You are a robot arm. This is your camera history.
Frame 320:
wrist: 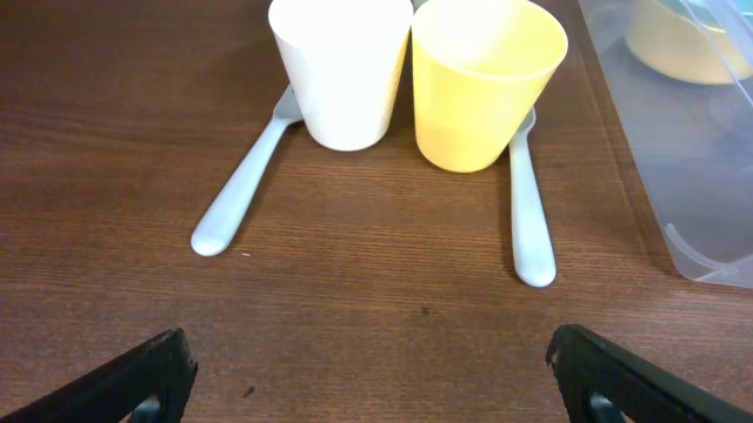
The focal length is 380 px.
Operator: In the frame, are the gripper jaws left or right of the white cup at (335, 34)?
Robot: Right.
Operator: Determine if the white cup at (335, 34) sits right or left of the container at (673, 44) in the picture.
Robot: Left.
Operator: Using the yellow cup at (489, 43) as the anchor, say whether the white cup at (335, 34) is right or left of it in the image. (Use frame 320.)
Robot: Left.
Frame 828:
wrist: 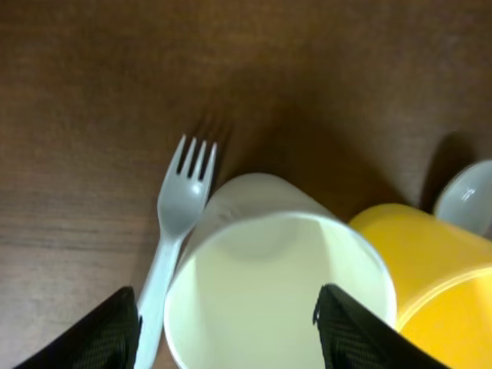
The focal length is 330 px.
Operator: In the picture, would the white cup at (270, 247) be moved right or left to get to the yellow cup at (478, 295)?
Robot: Right.
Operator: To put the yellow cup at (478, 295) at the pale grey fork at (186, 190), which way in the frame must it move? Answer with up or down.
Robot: Up.
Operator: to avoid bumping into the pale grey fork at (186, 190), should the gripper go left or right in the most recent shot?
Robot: Right.
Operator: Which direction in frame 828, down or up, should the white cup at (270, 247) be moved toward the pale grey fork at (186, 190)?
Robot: Up.
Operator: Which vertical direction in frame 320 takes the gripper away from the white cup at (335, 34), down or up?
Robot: Down.
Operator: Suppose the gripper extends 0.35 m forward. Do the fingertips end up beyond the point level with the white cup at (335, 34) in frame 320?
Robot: Yes.
